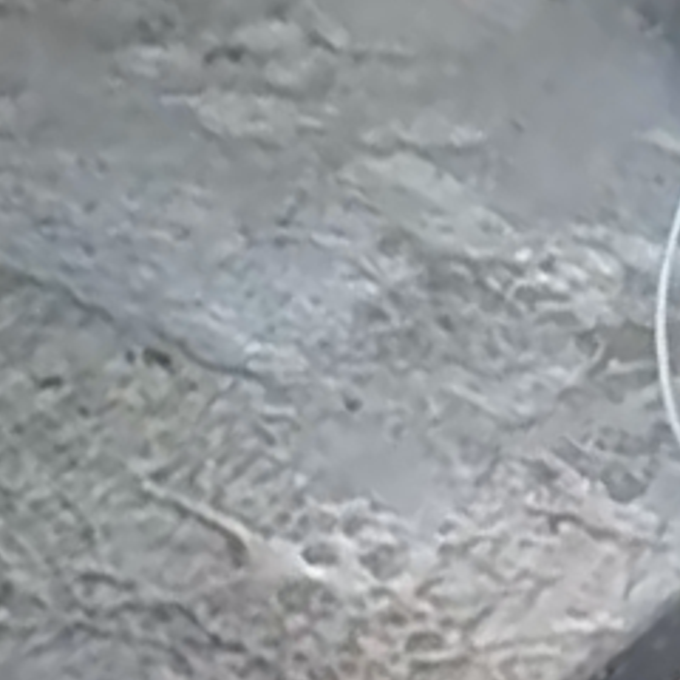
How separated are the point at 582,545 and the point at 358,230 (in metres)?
0.405

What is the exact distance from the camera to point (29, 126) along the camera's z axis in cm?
145.9

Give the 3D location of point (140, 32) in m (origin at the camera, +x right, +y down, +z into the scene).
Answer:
(-0.197, -0.305, 1.639)

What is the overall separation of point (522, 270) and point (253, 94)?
0.359 m

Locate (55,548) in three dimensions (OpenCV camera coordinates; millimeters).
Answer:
(-174, 128, 1029)

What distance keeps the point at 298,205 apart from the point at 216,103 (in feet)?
0.644

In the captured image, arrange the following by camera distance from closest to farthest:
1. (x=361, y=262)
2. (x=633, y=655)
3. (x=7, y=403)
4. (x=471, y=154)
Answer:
(x=633, y=655), (x=7, y=403), (x=361, y=262), (x=471, y=154)

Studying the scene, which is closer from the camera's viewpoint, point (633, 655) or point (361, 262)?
point (633, 655)

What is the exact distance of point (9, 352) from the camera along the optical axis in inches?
46.73

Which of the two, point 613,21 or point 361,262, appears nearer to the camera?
point 361,262

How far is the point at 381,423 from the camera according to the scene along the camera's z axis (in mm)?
1145

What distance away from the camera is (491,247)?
1359mm

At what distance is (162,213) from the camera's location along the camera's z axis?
4.479 feet

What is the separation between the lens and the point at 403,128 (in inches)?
59.08

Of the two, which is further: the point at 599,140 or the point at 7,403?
the point at 599,140

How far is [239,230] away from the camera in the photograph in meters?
1.347

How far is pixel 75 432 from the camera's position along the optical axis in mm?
1122

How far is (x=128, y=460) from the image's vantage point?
3.596 feet

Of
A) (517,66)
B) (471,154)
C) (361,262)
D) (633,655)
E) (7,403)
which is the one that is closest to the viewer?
(633,655)

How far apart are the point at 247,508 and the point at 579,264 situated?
0.403 metres

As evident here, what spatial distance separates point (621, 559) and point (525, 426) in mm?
143

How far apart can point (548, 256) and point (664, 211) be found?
0.136 meters

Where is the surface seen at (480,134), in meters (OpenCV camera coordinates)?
(0.129, -0.189, 1.494)
